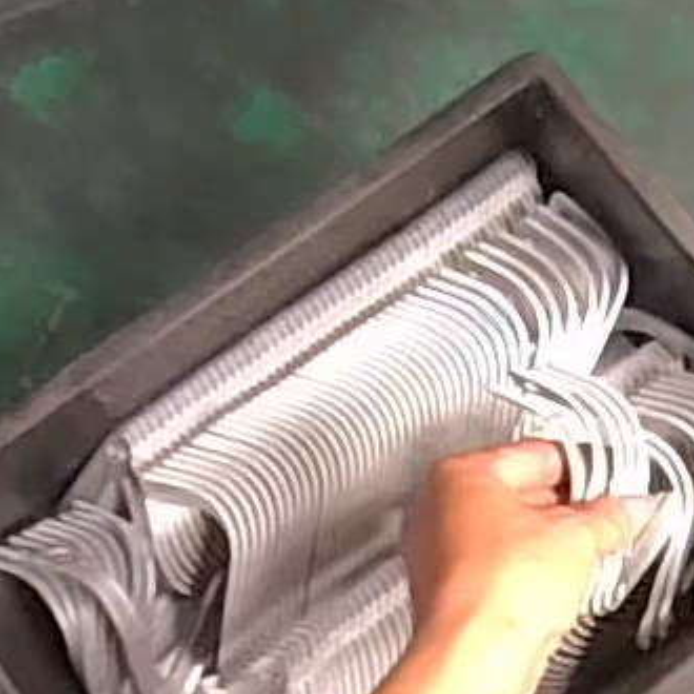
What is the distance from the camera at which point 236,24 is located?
81.0cm

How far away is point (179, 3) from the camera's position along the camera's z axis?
0.82 meters

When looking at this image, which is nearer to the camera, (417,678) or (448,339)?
(417,678)

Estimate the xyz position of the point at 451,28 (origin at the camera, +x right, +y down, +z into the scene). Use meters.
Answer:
(0.065, -0.200, 0.800)

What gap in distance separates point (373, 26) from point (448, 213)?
0.871ft

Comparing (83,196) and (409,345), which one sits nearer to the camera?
(409,345)

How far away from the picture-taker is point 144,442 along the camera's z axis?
0.57 m

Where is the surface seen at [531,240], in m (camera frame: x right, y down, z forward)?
(0.083, -0.048, 0.573)

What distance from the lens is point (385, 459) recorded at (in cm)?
54.2

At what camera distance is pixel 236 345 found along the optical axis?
0.57 metres

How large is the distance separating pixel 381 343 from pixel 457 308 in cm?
3.8

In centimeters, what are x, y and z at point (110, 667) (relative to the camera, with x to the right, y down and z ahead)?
(-9.9, 13.5, 54.1)

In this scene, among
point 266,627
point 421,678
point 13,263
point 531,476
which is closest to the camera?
point 421,678

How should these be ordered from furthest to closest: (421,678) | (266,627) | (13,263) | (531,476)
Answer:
(13,263) → (266,627) → (531,476) → (421,678)

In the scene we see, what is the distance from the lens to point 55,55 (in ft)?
2.63

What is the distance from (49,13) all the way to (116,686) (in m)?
0.46

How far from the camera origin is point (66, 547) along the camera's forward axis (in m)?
0.55

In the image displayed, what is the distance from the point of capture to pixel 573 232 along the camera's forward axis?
57.2 centimetres

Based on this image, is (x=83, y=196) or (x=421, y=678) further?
(x=83, y=196)

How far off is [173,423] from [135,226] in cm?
24.5

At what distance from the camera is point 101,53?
805mm

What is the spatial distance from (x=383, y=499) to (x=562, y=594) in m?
0.15

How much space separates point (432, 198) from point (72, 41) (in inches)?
13.26
